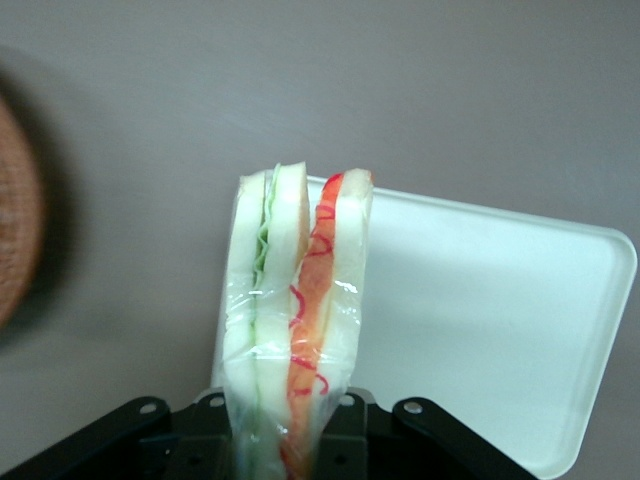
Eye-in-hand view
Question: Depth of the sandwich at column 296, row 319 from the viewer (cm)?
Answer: That's 11.4 cm.

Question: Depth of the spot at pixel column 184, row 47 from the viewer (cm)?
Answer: That's 32.8 cm.

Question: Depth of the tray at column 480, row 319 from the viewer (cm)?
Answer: That's 37.6 cm.

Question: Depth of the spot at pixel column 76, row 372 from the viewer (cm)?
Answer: That's 36.9 cm.

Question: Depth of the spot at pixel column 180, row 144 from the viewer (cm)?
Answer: That's 34.0 cm.

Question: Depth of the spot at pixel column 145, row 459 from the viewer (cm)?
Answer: That's 10.3 cm.

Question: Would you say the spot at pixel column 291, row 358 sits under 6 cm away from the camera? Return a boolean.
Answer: false

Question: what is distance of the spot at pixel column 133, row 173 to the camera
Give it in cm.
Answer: Around 34.1 cm.

